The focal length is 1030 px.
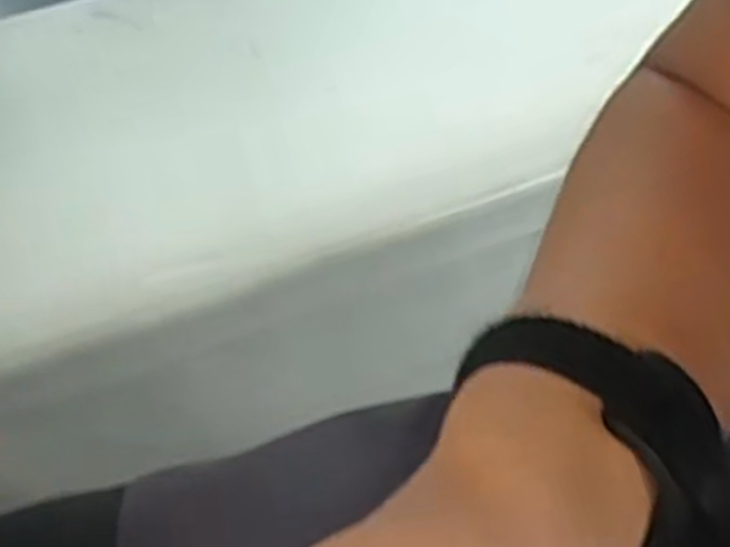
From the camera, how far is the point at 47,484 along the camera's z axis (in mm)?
674

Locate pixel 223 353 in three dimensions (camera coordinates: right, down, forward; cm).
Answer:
(-9.8, 5.6, 71.1)

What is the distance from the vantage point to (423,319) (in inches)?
30.89

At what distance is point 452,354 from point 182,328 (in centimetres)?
22.7

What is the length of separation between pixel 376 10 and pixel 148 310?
0.444 m

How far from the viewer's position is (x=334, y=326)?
0.748 m

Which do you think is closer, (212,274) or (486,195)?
(212,274)

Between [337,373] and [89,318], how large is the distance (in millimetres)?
202

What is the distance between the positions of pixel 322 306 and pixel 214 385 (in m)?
0.095

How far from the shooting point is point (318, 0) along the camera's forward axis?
970 mm

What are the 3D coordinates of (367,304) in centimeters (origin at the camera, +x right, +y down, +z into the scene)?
(0.2, 2.3, 75.3)

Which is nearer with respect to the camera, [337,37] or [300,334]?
[300,334]

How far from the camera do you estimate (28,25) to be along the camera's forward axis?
89.4 centimetres

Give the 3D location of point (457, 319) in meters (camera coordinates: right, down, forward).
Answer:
(0.069, 0.035, 0.798)

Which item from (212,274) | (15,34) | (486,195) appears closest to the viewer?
(212,274)

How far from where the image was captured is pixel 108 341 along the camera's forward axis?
658 millimetres

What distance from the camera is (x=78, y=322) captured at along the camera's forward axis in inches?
25.42

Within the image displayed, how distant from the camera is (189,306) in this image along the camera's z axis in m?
0.676

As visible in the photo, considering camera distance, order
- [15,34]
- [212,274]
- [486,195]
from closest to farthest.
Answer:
[212,274], [486,195], [15,34]

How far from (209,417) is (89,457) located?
3.53 inches

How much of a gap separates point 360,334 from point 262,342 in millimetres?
79

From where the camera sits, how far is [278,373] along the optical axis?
2.440 ft

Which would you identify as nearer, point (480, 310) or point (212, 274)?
point (212, 274)
